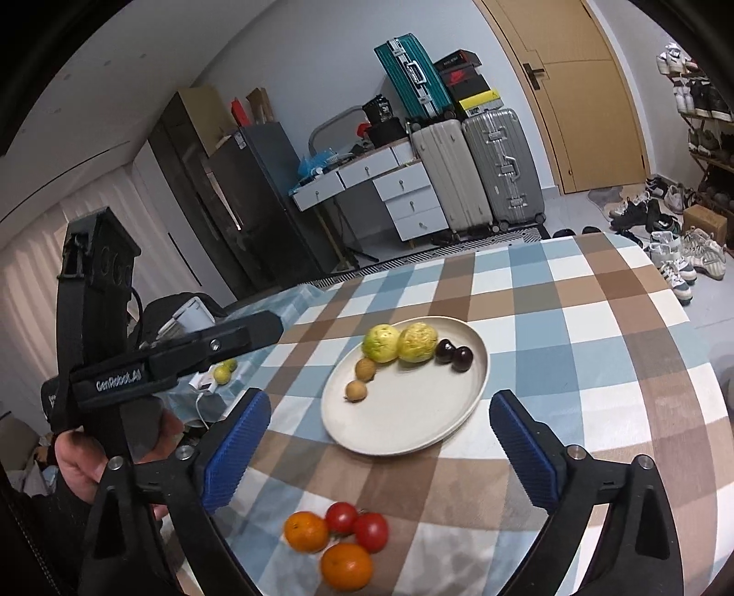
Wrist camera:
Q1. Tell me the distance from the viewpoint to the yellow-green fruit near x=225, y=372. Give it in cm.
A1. Around 76.1 cm.

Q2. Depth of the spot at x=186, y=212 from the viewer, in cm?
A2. Around 275.0 cm.

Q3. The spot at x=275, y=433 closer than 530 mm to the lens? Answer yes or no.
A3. Yes.

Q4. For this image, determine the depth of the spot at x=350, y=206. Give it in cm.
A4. Around 278.2 cm.

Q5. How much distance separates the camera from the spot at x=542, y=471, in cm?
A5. Around 6.4 cm.

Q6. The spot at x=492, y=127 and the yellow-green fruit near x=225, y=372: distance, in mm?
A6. Around 2029 mm.

